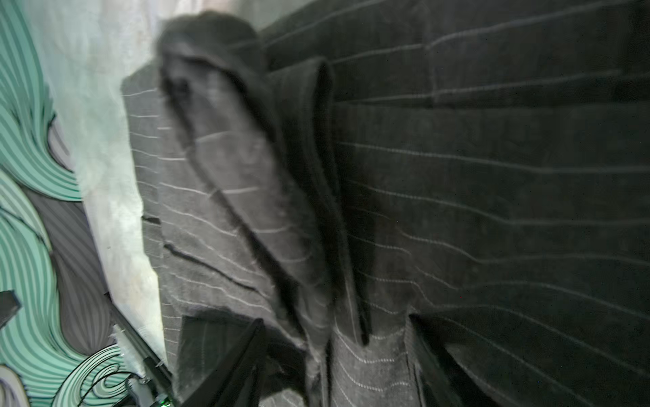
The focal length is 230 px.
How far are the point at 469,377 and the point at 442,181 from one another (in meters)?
0.052

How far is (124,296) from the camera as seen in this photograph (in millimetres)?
400

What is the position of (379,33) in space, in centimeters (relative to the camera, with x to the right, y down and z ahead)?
(1.4, -4.8, 6.9)

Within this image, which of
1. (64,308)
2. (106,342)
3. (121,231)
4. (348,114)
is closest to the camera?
(348,114)

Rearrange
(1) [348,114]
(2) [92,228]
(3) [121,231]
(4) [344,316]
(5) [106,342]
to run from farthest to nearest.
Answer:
(5) [106,342]
(2) [92,228]
(3) [121,231]
(4) [344,316]
(1) [348,114]

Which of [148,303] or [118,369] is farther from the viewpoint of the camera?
[118,369]

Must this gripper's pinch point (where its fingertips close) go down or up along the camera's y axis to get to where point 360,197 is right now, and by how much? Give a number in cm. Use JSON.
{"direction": "up", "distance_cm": 5.1}

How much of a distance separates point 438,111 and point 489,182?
2.2cm

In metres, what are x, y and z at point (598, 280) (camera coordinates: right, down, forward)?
(0.064, 0.018, 0.055)

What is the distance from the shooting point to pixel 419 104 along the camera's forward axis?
0.223ft

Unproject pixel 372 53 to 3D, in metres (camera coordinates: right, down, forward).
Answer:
(0.012, -0.043, 0.072)

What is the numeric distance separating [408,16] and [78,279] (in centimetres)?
70.1

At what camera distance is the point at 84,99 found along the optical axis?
0.269 meters

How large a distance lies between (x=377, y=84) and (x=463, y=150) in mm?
32

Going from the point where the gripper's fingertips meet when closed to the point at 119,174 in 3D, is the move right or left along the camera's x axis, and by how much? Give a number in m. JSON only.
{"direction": "left", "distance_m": 0.247}

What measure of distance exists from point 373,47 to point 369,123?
0.87 inches

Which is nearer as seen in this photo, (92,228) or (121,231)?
(121,231)

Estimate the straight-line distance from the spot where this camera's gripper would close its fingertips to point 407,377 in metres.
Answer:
0.036

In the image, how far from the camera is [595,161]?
50mm

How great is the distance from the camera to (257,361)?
0.270ft

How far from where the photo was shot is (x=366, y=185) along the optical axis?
78 millimetres

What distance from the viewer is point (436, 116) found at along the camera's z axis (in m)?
0.063

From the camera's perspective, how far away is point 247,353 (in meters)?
0.074

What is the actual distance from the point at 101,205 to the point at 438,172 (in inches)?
18.19

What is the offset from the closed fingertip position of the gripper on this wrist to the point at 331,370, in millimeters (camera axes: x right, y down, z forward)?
(0, 26, 16)

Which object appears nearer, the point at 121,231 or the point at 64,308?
the point at 121,231

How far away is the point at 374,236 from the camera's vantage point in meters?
0.084
